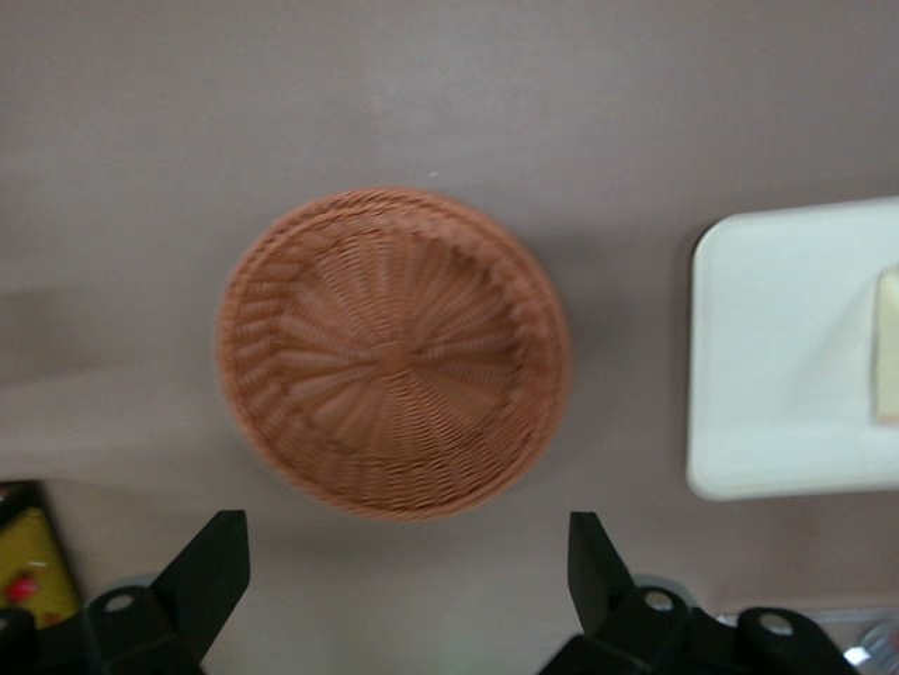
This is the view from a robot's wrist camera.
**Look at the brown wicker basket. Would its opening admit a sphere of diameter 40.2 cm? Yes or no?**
No.

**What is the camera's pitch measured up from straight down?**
18 deg.

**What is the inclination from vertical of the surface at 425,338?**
88 deg.

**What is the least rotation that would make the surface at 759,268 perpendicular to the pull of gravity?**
1 deg.

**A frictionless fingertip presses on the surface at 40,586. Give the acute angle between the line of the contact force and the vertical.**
89 deg.

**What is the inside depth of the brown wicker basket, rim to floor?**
5.0 cm.

